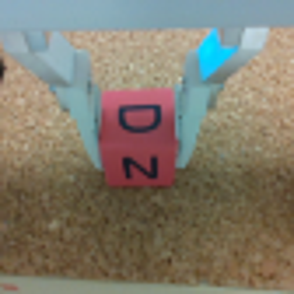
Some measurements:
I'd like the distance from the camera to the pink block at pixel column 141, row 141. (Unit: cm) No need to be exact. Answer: 16 centimeters
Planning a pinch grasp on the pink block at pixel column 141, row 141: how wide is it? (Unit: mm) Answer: 33 millimeters
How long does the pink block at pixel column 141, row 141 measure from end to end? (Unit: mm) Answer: 46 millimeters
